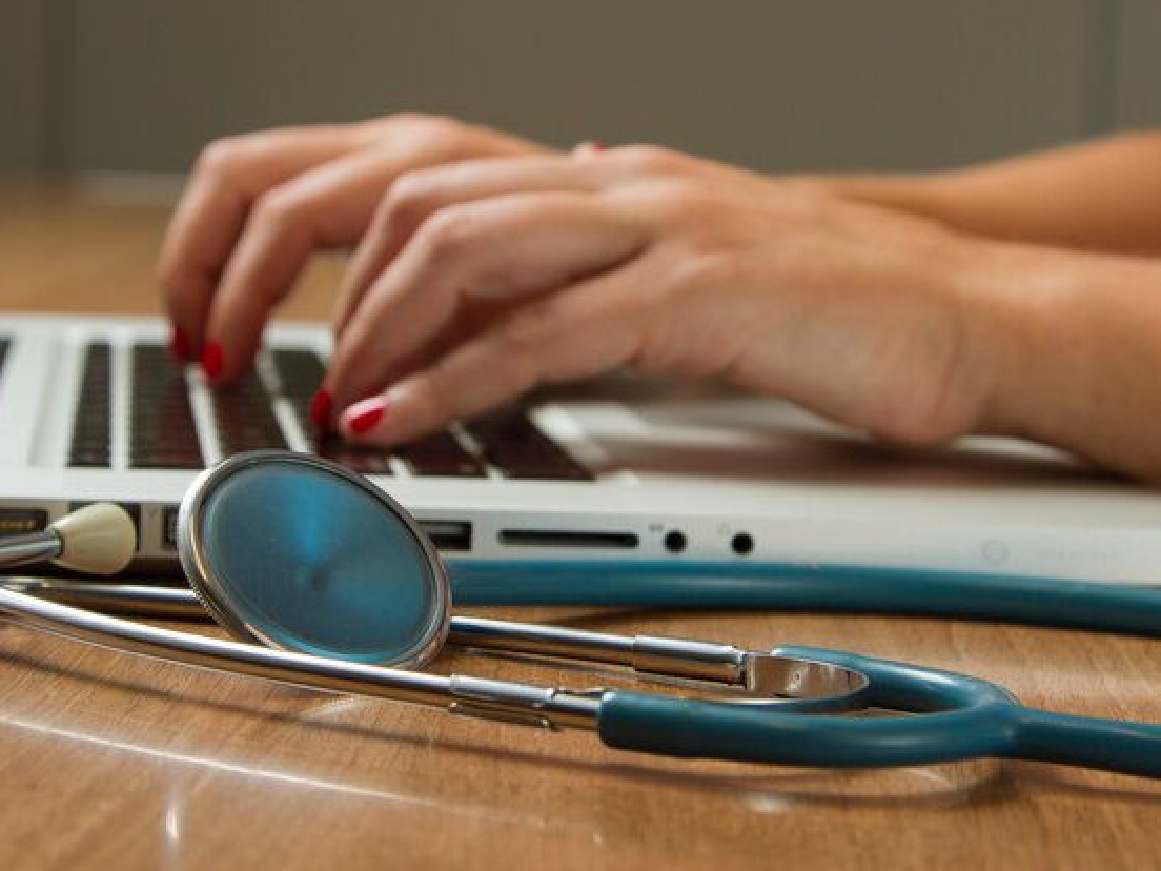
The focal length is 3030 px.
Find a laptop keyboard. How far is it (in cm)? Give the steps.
Pixel: (261, 423)
Edges: (80, 402), (589, 474)
Size in the image = √((589 − 80)² + (474 − 402)²) = 514 px
Real size ≈ 10.8 cm
Depth = focal length × real size ÷ size in the image = 3030 × 10.8 ÷ 514 = 63.7 cm
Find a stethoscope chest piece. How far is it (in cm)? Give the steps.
Pixel: (312, 562)
Edges: (184, 499), (449, 623)
Size in the image = √((449 − 184)² + (623 − 499)²) = 293 px
Real size ≈ 4.6 cm
Depth = focal length × real size ÷ size in the image = 3030 × 4.6 ÷ 293 = 47.6 cm
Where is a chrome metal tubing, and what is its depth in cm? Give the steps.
Pixel: (531, 640)
Edges: (1, 577), (865, 684)
Size in the image = √((865 − 1)² + (684 − 577)²) = 871 px
Real size ≈ 13.6 cm
Depth = focal length × real size ÷ size in the image = 3030 × 13.6 ÷ 871 = 47.3 cm
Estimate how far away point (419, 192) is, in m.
0.645
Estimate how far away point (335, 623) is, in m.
0.469
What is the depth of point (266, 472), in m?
0.485
